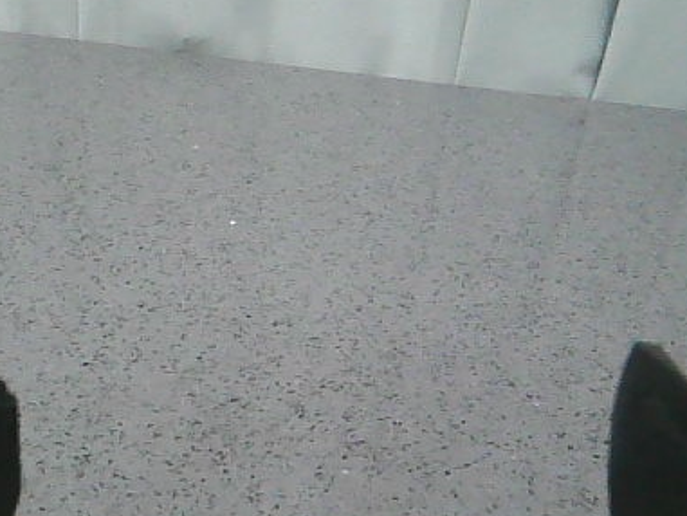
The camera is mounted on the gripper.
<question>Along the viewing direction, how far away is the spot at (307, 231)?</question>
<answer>The distance from the camera to the spot at (307, 231) is 507 mm.</answer>
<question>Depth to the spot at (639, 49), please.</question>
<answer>Along the camera's viewing axis, the spot at (639, 49) is 718 mm out.</answer>
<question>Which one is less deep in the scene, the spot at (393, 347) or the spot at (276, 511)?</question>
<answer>Out of the spot at (393, 347) and the spot at (276, 511), closest to the camera is the spot at (276, 511).</answer>
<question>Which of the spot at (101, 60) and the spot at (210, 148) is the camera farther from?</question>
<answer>Between the spot at (101, 60) and the spot at (210, 148), the object deeper in the scene is the spot at (101, 60).</answer>
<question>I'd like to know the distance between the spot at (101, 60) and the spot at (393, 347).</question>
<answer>Measured point to point, the spot at (101, 60) and the spot at (393, 347) are 420 mm apart.</answer>
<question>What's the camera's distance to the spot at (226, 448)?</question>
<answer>The spot at (226, 448) appears at a camera distance of 354 mm.</answer>
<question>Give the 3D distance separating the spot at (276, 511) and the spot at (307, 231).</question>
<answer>Measured in 3D, the distance from the spot at (276, 511) to the spot at (307, 231) is 209 mm.</answer>
